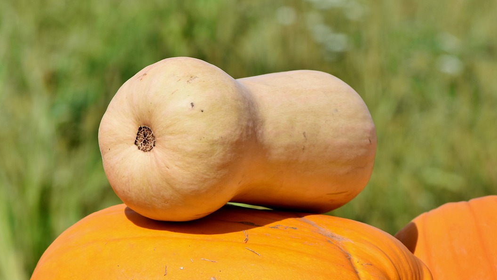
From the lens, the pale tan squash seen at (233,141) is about 21.5 inches away.
